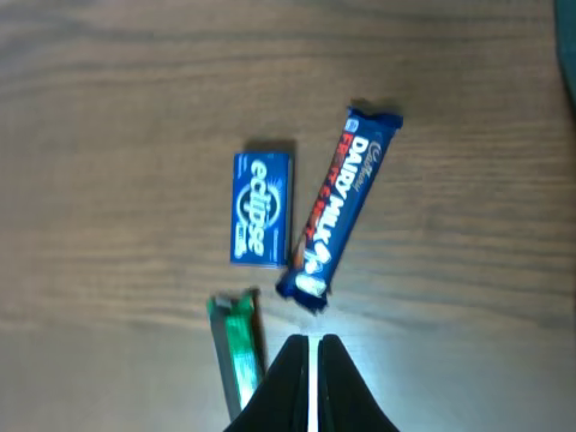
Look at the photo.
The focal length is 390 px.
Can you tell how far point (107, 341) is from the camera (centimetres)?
It's roughly 32.2cm from the lens.
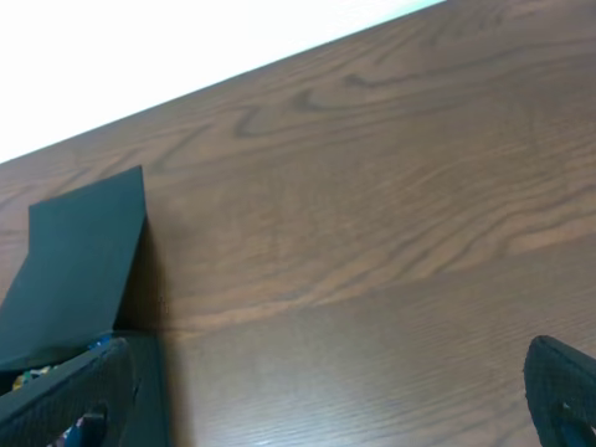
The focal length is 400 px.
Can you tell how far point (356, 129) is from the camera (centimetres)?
It's roughly 51.8cm from the lens.
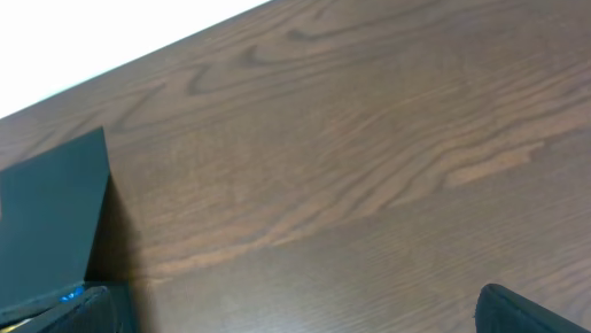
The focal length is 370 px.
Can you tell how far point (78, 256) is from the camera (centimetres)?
It's roughly 45.7cm from the lens.
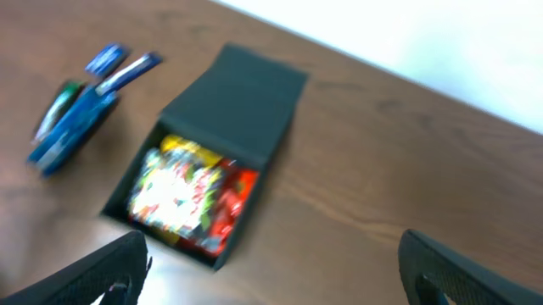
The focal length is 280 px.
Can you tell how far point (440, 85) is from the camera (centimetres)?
It's roughly 59.3cm from the lens.
